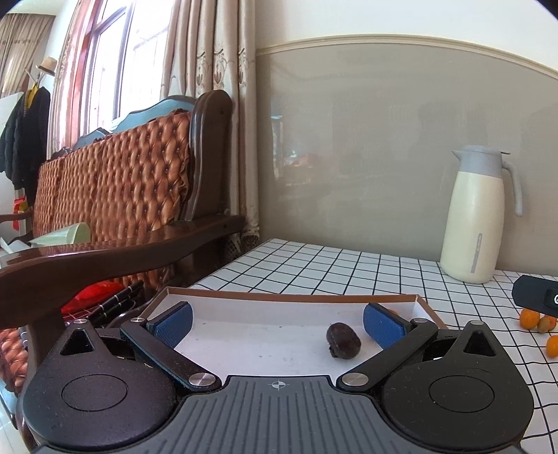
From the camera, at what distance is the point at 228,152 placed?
65.0cm

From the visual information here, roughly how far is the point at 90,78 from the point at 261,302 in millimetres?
1994

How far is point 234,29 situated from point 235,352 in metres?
0.79

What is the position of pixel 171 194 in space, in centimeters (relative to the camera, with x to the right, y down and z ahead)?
(-25.3, -11.1, 57.1)

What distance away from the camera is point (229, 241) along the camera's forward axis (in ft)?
2.30

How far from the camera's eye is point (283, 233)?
71.6 centimetres

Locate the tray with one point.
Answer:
(279, 298)

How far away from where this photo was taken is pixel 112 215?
67.1cm

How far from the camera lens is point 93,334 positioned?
71 mm

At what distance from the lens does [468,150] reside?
381mm

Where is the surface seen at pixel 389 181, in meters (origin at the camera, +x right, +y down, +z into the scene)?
(0.260, -0.141, 0.567)

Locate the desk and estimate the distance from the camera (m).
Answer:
(314, 265), 0.518 m

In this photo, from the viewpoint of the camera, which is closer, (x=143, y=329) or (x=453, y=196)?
(x=143, y=329)

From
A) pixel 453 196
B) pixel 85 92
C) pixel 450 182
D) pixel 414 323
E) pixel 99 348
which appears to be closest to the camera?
pixel 99 348

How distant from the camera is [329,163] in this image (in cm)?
61.8

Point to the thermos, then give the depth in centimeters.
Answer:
[476, 216], 38.3 centimeters

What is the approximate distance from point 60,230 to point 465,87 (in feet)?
4.32

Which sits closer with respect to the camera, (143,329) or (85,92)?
(143,329)

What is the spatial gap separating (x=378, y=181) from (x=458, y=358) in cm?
57.6

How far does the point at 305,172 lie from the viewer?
0.65 m
